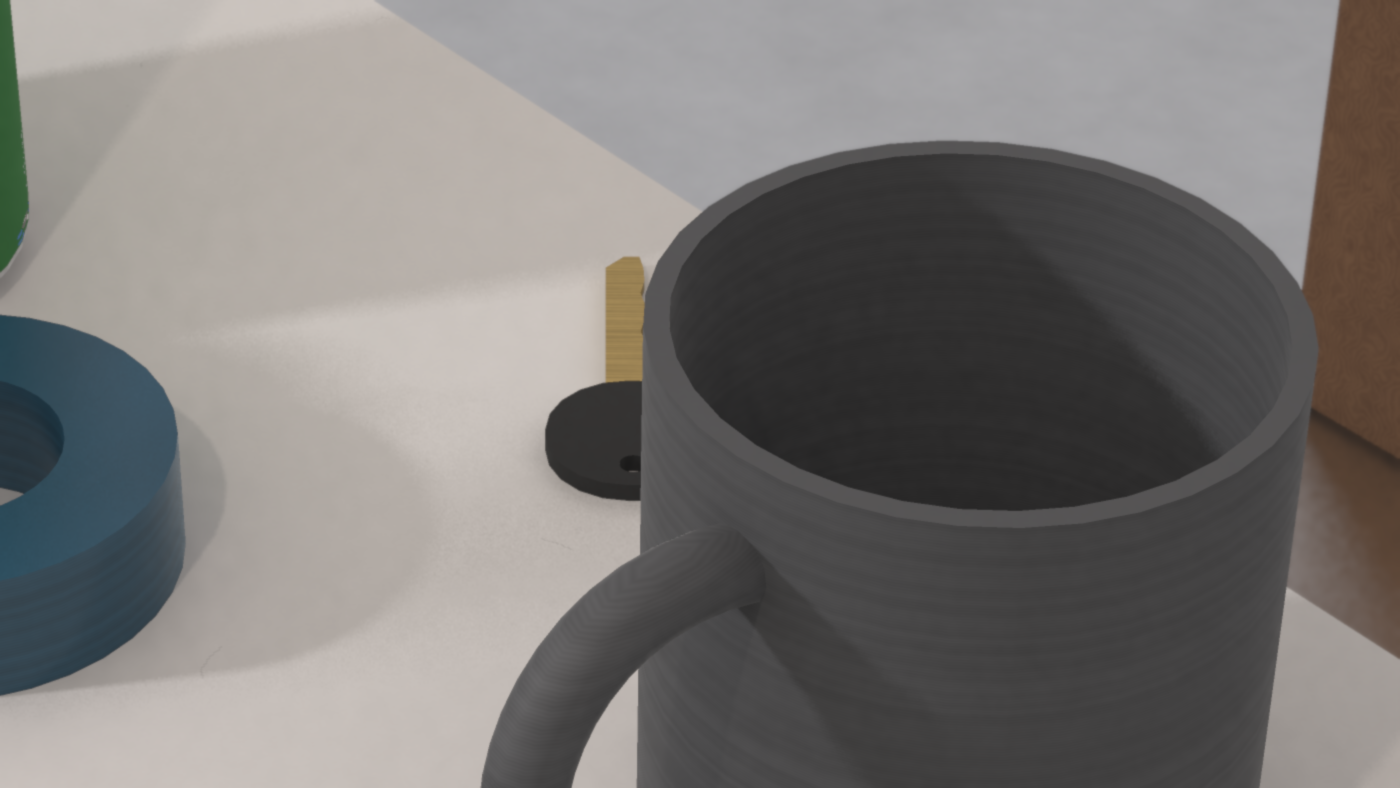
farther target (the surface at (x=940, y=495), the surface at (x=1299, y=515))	the surface at (x=1299, y=515)
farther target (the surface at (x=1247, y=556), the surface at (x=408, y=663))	the surface at (x=408, y=663)
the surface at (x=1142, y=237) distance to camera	493 mm
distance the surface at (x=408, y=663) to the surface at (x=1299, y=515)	1559 mm
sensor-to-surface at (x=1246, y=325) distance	482 mm
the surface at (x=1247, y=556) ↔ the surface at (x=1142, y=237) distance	55 mm
